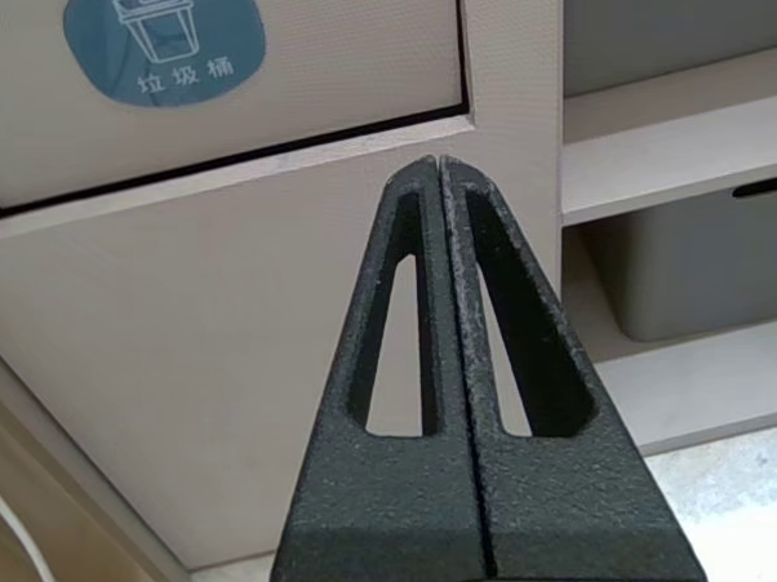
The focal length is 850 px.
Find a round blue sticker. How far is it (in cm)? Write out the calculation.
Pixel: (165, 35)
Edge pixels: (72, 51), (259, 14)
Size in pixels = sqrt((259 - 72)^2 + (51 - 14)^2) = 191 px
Real size: about 10.1 cm
Distance = focal length * real size / size in pixels = 850 * 10.1 / 191 = 44.9 cm
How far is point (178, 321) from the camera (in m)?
0.62
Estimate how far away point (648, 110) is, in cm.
67.4
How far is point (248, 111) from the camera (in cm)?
50.8
